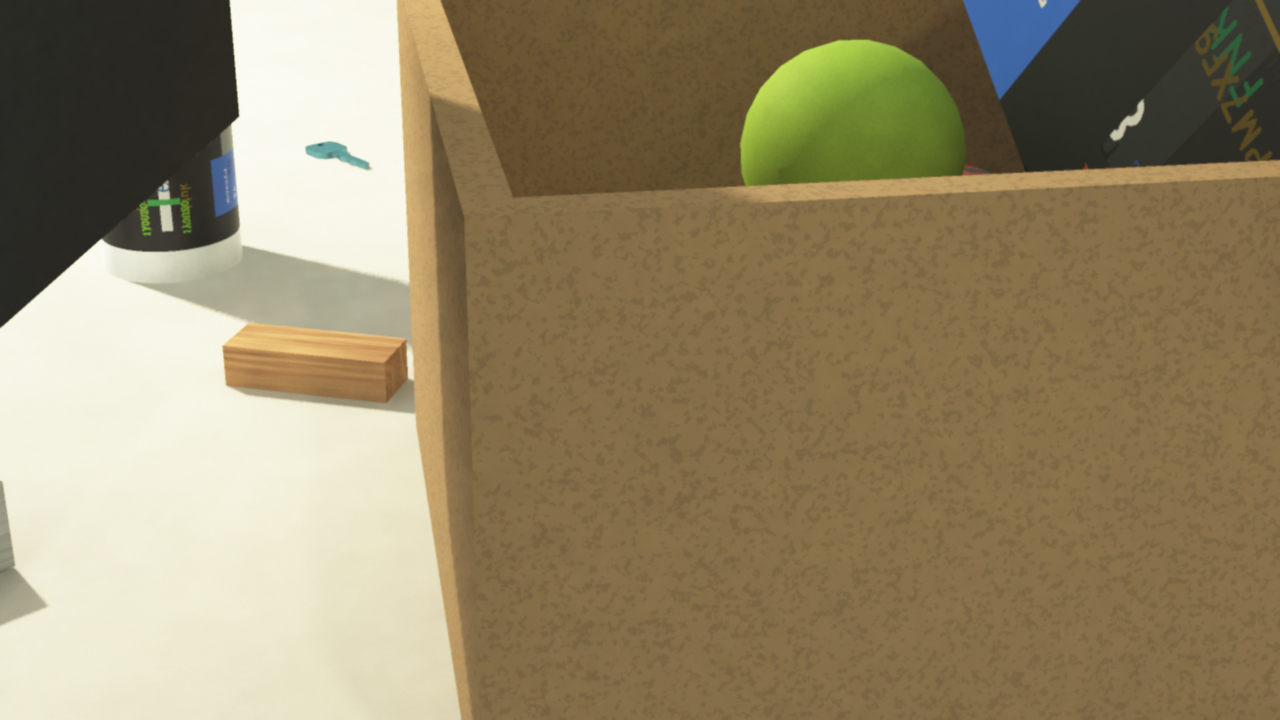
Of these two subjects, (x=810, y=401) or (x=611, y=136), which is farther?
(x=611, y=136)

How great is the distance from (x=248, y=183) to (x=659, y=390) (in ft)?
1.947

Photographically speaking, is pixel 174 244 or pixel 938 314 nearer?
pixel 938 314

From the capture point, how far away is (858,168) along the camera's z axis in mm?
501

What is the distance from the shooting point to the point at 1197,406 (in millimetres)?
418

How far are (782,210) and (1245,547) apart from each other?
0.152 meters

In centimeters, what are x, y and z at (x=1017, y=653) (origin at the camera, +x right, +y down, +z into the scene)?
(9.2, 7.2, 43.7)

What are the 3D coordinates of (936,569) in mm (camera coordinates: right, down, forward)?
(70, 50, 422)

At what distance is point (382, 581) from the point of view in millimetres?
564

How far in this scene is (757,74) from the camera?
2.057 feet

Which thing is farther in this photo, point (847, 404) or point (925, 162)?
point (925, 162)

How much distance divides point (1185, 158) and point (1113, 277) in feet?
0.242

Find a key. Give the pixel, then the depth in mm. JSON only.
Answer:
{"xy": [334, 152], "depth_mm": 979}

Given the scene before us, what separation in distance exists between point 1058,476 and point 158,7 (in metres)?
0.255

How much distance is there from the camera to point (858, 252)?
1.267 feet

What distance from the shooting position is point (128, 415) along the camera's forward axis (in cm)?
67.5

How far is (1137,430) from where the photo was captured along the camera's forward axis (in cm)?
41.7

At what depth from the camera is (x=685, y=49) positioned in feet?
2.030
